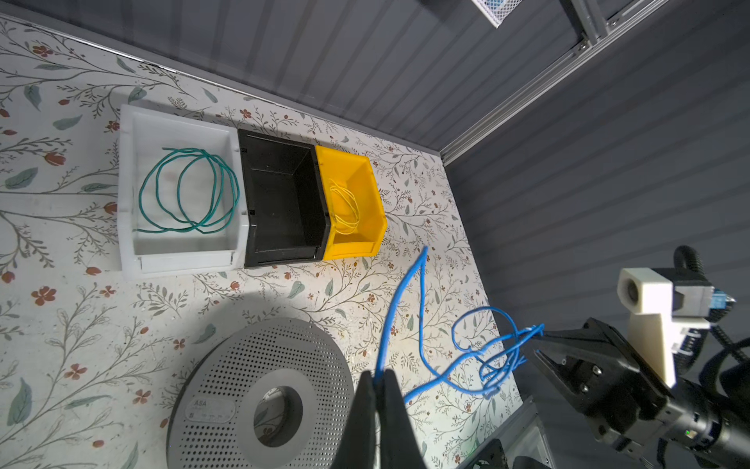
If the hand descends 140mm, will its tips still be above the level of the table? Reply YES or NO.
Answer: YES.
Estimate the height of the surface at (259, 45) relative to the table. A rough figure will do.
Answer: Relative to the table, the height of the surface at (259, 45) is 68mm.
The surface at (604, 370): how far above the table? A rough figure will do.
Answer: Relative to the table, the height of the surface at (604, 370) is 324mm.
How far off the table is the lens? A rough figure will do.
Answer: The camera is 412mm above the table.
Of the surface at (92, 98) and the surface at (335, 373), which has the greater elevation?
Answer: Of the surface at (92, 98) and the surface at (335, 373), the surface at (335, 373) is higher.
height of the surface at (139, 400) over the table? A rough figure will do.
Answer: Relative to the table, the height of the surface at (139, 400) is 0mm.
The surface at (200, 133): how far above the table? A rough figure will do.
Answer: The surface at (200, 133) is 70mm above the table.
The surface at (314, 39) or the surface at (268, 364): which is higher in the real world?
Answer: The one that's higher is the surface at (314, 39).
